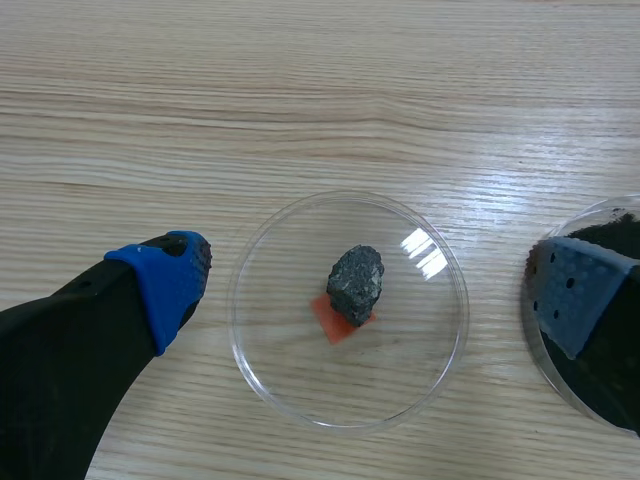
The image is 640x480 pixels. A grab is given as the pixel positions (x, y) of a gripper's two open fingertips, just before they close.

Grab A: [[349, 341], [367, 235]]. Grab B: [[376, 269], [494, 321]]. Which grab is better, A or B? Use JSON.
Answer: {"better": "A", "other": "finger_hits_object"}

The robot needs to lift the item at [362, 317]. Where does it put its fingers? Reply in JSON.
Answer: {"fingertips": [[304, 273], [405, 300]]}

